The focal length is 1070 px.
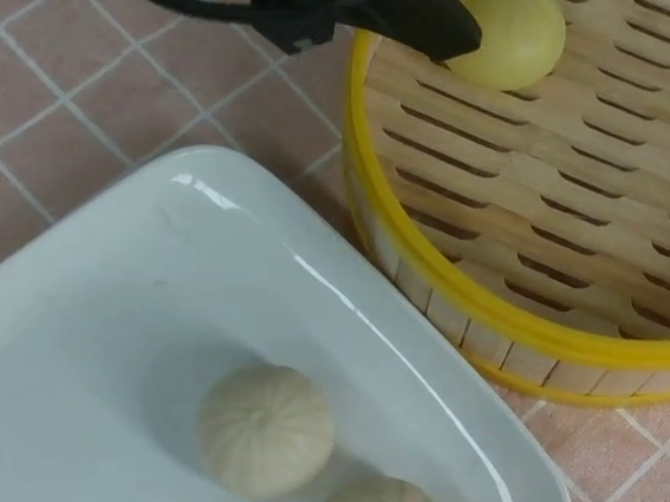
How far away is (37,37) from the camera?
0.52 m

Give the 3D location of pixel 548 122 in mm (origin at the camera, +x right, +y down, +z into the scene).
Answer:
(94, -57, 468)

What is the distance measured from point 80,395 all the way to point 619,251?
0.23 metres

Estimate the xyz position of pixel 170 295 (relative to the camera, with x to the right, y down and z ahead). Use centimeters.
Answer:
(-6.9, 1.9, 45.8)

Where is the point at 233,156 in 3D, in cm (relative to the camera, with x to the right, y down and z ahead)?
(-4.2, -4.0, 45.9)

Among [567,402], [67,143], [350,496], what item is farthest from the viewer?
[67,143]

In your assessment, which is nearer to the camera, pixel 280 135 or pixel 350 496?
pixel 350 496

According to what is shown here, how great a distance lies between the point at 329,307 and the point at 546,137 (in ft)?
0.40

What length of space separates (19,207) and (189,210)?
0.07m

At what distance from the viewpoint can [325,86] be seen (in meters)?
0.51

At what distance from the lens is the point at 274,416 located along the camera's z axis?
0.40m

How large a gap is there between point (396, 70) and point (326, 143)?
0.161 ft

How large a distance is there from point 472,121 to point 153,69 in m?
0.15

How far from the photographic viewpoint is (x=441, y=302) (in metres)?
0.42

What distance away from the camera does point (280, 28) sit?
35.1 centimetres

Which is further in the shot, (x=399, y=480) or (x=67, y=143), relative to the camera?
(x=67, y=143)

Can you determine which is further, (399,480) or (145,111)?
(145,111)

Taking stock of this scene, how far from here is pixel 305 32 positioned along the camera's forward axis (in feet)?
1.16

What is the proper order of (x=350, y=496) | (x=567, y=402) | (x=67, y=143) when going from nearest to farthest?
(x=350, y=496) → (x=567, y=402) → (x=67, y=143)

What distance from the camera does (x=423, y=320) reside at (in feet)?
1.43

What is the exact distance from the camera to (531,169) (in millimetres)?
459

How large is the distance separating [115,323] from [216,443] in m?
0.08

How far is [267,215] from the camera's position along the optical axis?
0.46 m
